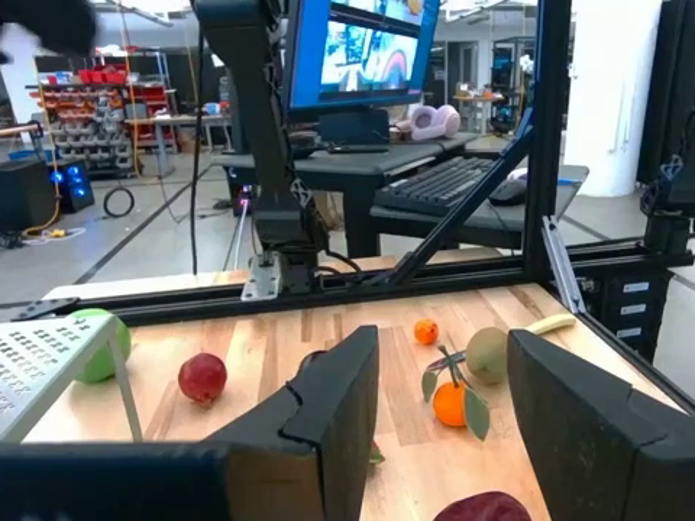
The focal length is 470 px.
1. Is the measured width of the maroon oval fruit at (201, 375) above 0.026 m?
Yes.
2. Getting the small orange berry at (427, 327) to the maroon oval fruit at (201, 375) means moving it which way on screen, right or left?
left
